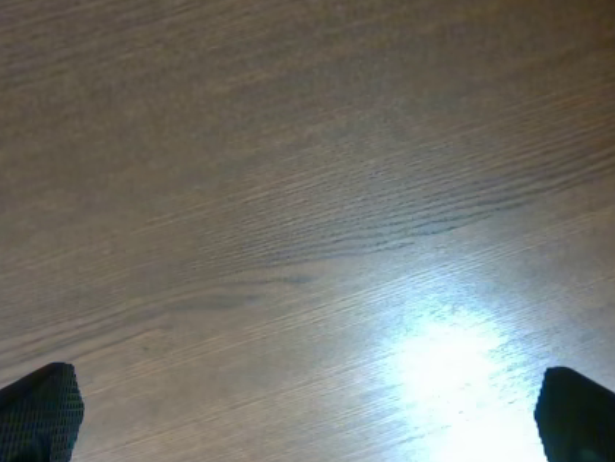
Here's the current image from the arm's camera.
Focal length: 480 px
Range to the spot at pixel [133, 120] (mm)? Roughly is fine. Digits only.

286

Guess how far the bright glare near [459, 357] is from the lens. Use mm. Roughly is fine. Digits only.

363

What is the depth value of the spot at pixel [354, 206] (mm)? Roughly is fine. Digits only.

320

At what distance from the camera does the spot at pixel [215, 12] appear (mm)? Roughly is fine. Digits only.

279

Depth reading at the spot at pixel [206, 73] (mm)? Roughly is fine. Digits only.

286

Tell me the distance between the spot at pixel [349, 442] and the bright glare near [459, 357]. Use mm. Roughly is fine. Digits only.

106

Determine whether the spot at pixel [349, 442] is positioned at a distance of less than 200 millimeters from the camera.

no

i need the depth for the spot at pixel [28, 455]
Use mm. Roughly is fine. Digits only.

82

